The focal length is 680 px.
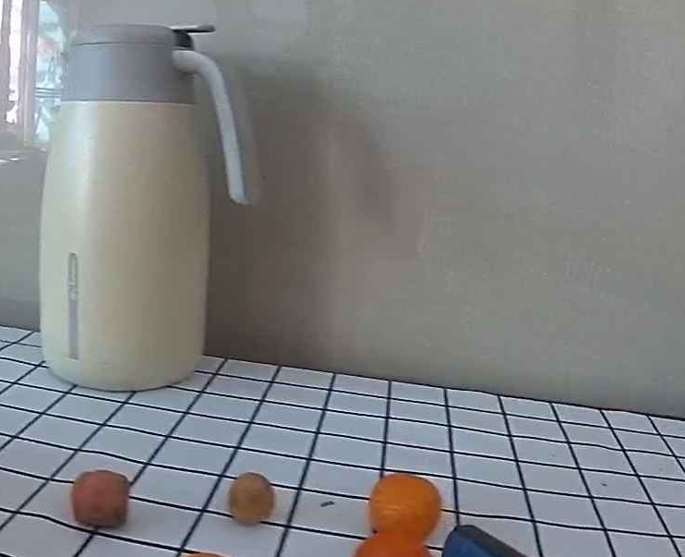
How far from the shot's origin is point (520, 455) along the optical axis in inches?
18.31

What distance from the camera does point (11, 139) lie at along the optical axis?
1.991 ft

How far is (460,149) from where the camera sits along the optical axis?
57.3 centimetres

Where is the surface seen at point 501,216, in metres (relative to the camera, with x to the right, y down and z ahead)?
(0.136, -0.054, 0.580)

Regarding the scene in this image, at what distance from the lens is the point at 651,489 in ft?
1.422

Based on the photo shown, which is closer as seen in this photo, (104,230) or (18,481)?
(18,481)

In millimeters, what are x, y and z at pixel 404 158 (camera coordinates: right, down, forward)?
(54, -102, 580)

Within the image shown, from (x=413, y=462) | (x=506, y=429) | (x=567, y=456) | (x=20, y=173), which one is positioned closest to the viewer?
(x=413, y=462)

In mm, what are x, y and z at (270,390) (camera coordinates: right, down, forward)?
(-55, 87, 532)

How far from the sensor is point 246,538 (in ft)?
1.093

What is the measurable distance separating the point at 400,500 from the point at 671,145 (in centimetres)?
41.1

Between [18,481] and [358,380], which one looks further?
[358,380]

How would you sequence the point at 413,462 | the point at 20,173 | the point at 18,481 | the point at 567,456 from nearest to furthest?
the point at 18,481 < the point at 413,462 < the point at 567,456 < the point at 20,173

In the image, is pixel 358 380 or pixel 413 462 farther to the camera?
pixel 358 380

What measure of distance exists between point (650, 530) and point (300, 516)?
8.67 inches

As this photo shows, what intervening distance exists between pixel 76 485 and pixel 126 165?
0.236m

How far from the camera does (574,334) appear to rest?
23.25 inches

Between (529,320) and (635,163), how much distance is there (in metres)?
0.169

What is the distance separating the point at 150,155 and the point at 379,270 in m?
0.225

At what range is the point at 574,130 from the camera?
562 millimetres

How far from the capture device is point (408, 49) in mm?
563

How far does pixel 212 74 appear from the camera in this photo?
0.460 meters

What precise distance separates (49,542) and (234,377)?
10.17 inches
